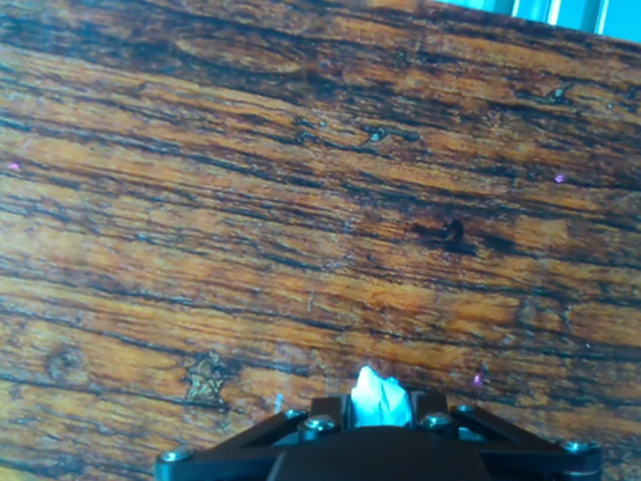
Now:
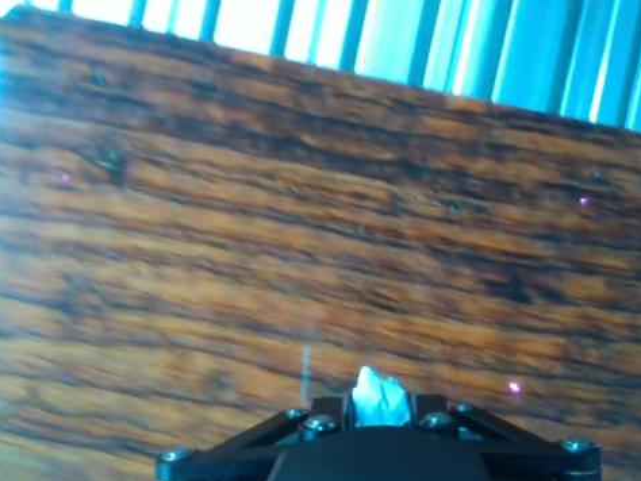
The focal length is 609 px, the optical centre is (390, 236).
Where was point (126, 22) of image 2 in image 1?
out of view
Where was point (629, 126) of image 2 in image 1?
[599, 30]
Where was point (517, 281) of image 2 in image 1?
[457, 228]
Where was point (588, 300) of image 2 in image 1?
[548, 251]
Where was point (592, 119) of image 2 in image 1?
[552, 21]
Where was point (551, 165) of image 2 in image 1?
[500, 80]
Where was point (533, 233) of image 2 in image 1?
[478, 166]
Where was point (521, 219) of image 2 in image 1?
[463, 149]
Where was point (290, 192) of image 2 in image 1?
[160, 114]
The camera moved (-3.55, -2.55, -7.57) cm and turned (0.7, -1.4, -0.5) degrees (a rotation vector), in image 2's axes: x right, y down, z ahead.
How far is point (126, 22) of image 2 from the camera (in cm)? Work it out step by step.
In image 1: out of view, so can't triangulate
Depth ≈ 34.1 cm
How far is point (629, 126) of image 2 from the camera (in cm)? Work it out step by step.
In image 1: (599, 30)
Lens distortion: small
With the camera's turn undone = (599, 30) rotated by (-0.7, 1.4, 0.5) degrees = (617, 38)
Disparity in y = 38 - 126 = -88 px
Pixels from centre = 38 - 236 = -198 px
Depth = (focal length × move down - pixels from centre × move ahead) / disparity = (609 × (-2.55) - (-198) × (-7.57)) / (-88) = (-1552.95 - 1498.86) / (-88) = -3051.81 / (-88) = 34.7 cm
